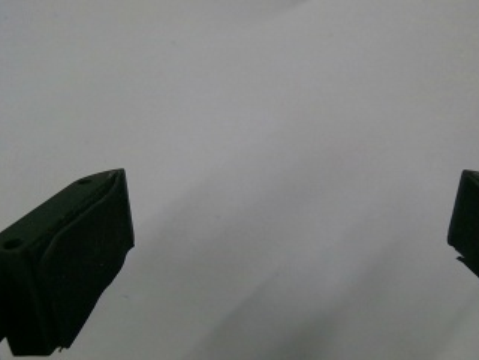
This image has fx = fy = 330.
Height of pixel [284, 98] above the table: 0 mm
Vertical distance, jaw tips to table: 46 mm
